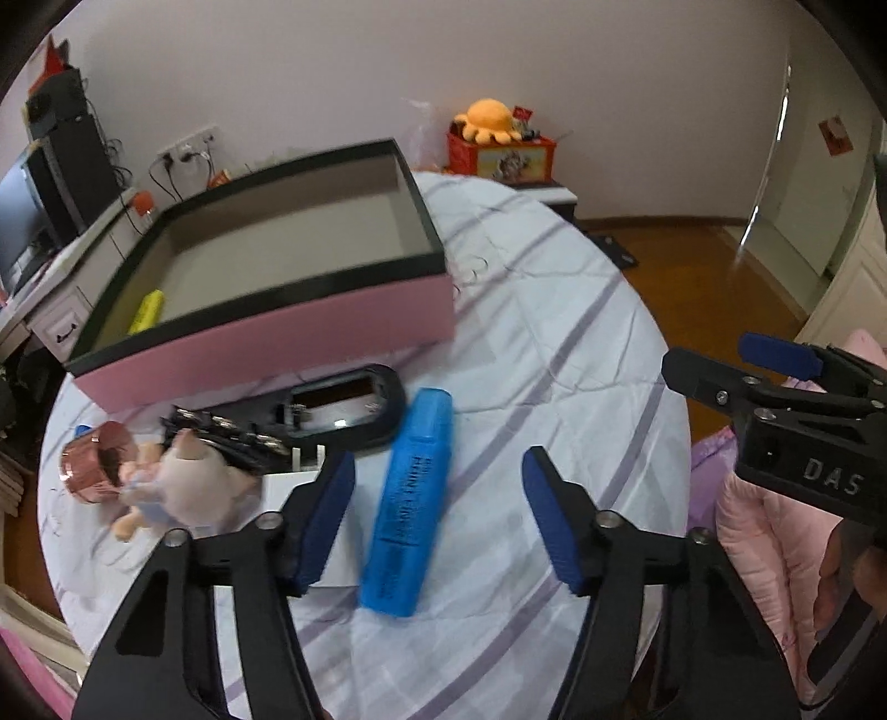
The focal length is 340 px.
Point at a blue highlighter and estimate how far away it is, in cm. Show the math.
Position in the image: (410, 504)
Edge pixels: (381, 494), (444, 509)
Size in the image = sqrt((444 - 381)^2 + (509 - 494)^2) = 65 px
True size ≈ 2.6 cm
Distance = focal length * true size / size in the image = 340 * 2.6 / 65 = 13.6 cm
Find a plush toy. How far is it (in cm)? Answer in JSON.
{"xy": [183, 488], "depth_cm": 11.1}
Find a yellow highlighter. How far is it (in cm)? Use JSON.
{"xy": [147, 310], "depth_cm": 22.2}
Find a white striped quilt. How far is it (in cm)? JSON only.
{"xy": [554, 360], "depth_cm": 18.1}
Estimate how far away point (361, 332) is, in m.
0.18
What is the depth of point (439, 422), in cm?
15.0
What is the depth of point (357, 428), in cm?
15.4
